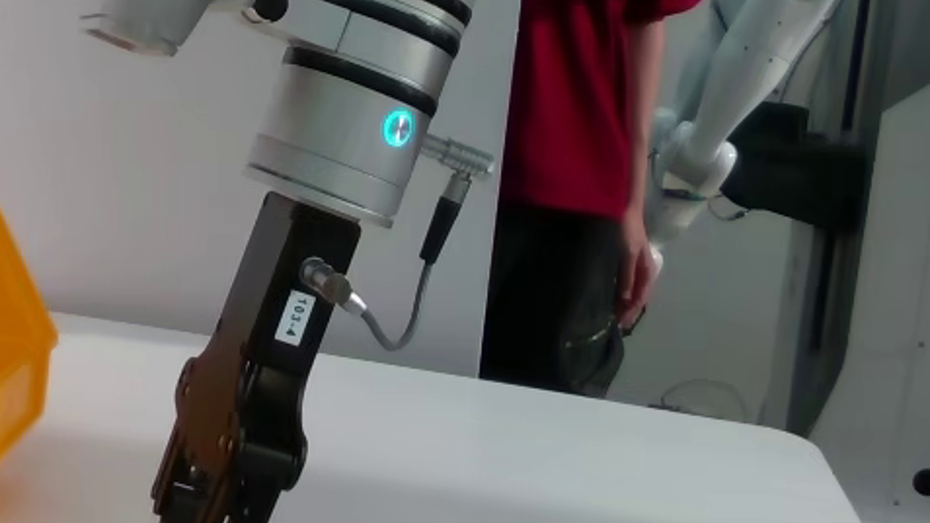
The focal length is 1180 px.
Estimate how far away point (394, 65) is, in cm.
41.9
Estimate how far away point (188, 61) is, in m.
0.839
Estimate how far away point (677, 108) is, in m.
2.122
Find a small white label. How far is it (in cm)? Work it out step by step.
Pixel: (291, 326)
Edges: (287, 341), (303, 293)
Apparent size = √((303 − 287)² + (341 − 293)²) = 51 px
Physical size ≈ 1.7 cm
Depth = focal length × physical size ÷ apparent size = 1180 × 1.7 ÷ 51 = 39.3 cm
